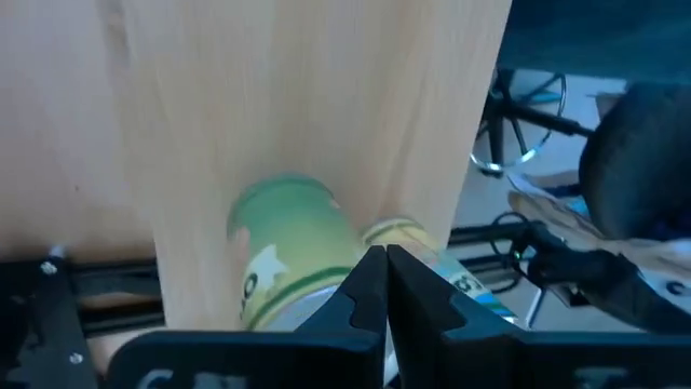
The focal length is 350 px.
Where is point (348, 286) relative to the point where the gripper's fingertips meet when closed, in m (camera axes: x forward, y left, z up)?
(-0.034, 0.010, 0.000)

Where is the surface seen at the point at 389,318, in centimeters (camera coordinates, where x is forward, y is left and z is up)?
(9.1, -1.1, -3.1)

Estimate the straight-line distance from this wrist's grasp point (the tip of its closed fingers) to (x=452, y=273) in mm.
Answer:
94

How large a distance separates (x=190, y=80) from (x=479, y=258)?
18.09 inches

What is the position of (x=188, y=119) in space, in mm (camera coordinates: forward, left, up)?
(166, 76, 37)

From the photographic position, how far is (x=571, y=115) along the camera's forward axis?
1300mm

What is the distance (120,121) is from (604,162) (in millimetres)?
854

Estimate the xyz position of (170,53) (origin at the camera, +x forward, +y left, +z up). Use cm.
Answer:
(15.2, 7.8, 6.3)

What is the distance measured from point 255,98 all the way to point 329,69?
0.041m

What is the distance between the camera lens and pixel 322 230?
0.165 metres

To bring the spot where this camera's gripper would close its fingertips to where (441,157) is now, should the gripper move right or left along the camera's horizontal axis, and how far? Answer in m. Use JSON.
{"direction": "right", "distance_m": 0.051}

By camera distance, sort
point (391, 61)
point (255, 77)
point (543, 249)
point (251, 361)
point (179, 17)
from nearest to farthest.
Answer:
point (251, 361), point (179, 17), point (255, 77), point (391, 61), point (543, 249)

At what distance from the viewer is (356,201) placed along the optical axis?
8.70 inches

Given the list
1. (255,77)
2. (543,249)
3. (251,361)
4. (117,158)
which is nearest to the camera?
(251,361)

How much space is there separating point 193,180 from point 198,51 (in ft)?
0.207

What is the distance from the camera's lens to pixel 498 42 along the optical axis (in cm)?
20.8

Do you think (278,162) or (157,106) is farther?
(278,162)

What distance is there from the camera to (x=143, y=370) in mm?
36

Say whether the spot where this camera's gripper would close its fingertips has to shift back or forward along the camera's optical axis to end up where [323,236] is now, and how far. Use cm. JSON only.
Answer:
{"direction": "forward", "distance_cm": 5.2}

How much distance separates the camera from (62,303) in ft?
1.007

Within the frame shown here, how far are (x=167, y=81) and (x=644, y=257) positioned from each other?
1.131m

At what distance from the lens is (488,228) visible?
49.2 cm

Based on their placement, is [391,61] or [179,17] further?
[391,61]

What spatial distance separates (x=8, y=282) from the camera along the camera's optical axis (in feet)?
0.940

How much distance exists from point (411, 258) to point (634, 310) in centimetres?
42.9

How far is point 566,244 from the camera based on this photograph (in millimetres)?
460

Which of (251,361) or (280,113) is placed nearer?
(251,361)
